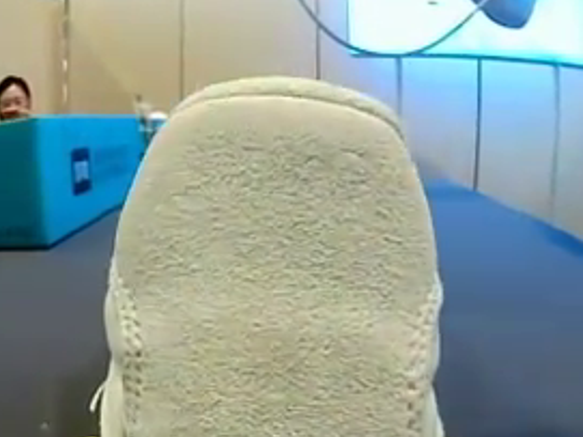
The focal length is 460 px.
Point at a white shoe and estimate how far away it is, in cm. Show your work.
Position in the image: (276, 291)
Edge pixels: (109, 341), (438, 350)
Apparent size = √((438 - 109)² + (350 - 341)²) = 329 px
True size ≈ 5.1 cm
Depth = focal length × true size / apparent size = 460 × 5.1 / 329 = 7.1 cm
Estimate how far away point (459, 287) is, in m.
0.336
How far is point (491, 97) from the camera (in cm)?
192.1
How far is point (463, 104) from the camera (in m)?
1.980
